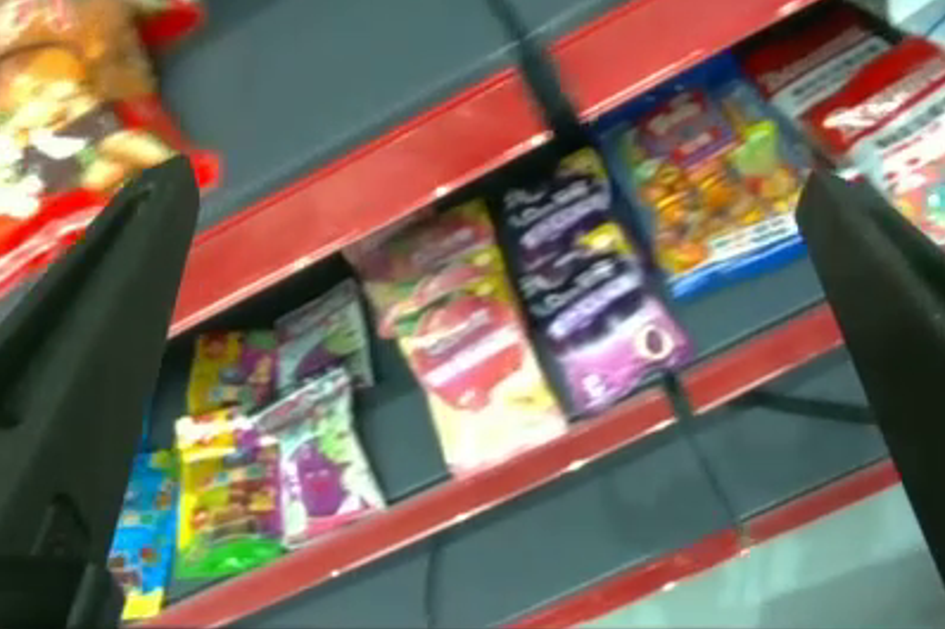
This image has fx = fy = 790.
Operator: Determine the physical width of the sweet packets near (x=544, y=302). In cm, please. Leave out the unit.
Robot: 12.0
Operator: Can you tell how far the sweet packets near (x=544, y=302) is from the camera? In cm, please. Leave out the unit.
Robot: 73.9
